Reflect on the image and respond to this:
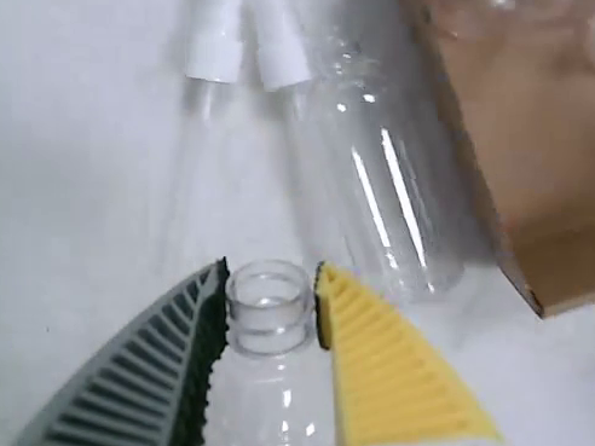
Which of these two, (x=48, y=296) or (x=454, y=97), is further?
(x=48, y=296)

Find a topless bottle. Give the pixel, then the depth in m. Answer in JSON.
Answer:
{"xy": [272, 417], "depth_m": 0.272}

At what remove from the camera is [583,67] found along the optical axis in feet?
0.721

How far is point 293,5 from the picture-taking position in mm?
226

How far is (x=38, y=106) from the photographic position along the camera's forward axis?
248 millimetres

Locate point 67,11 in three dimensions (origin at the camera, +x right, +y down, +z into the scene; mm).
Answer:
(-101, -93, 234)

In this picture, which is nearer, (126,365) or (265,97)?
(126,365)

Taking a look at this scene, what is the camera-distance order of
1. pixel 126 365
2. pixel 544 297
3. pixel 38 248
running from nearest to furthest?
pixel 126 365 < pixel 544 297 < pixel 38 248

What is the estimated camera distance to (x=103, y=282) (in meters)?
0.268

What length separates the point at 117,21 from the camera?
234 millimetres

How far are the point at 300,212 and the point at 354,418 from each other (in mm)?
163

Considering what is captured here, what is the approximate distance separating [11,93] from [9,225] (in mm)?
64

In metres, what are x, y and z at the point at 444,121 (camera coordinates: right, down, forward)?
(0.061, -0.042, 0.227)

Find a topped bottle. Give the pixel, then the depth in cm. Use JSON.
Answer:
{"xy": [380, 200], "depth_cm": 24.5}

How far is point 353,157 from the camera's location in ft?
0.791

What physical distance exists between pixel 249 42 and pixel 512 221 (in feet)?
0.445

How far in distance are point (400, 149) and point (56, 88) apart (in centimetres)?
15.8

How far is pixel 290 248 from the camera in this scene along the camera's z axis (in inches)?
9.99

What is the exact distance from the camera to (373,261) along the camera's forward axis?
0.253 meters
